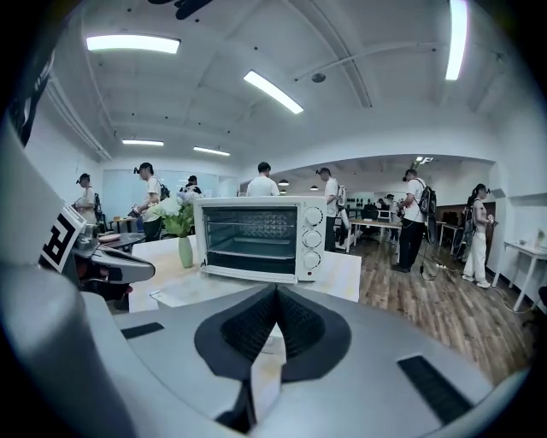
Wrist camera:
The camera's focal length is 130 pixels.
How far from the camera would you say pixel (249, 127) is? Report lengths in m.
4.058 m
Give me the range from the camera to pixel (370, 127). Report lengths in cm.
243.1 cm
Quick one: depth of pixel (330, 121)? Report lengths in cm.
302.2 cm
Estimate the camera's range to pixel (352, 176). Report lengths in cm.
399.8 cm
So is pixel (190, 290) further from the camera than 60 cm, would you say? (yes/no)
no
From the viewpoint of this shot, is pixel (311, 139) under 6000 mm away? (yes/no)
yes
